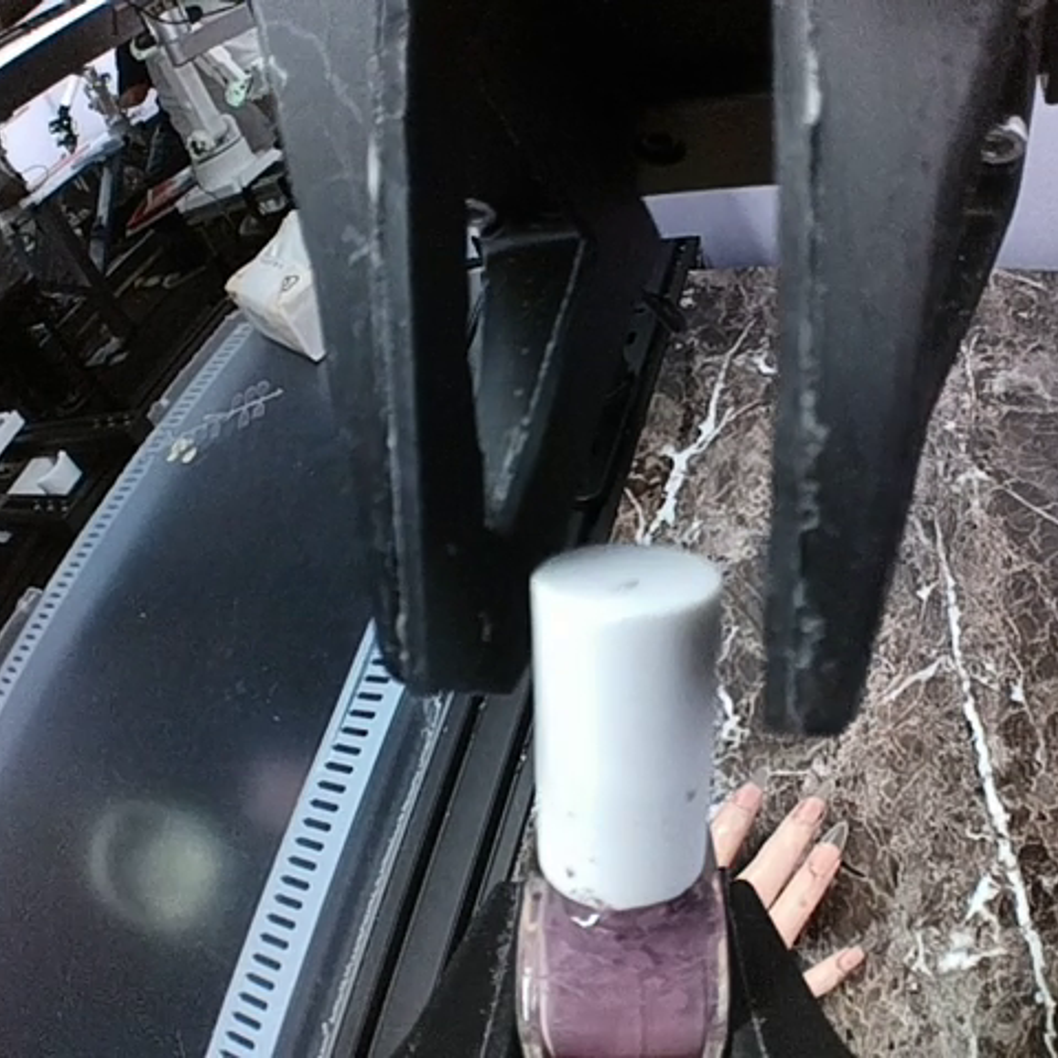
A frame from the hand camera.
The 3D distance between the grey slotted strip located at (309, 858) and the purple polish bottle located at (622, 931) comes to 335 millimetres.
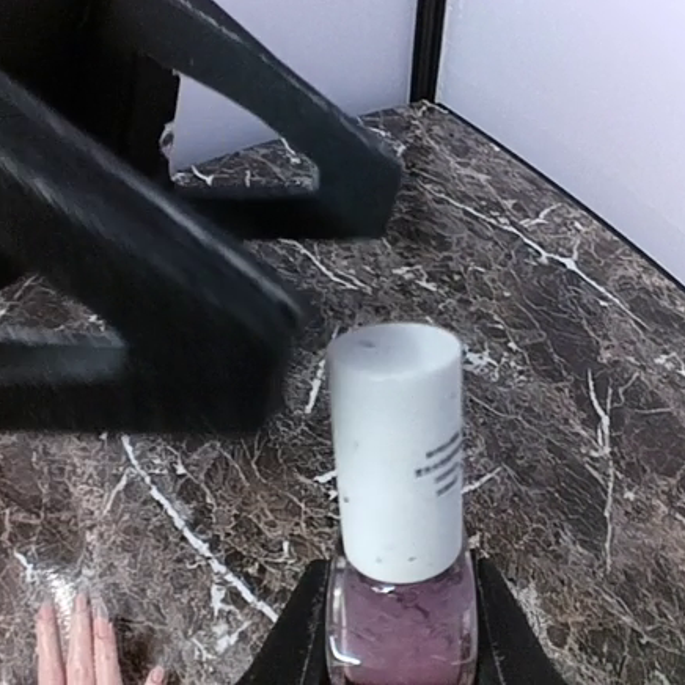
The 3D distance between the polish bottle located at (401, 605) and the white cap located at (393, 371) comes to 33 millimetres.
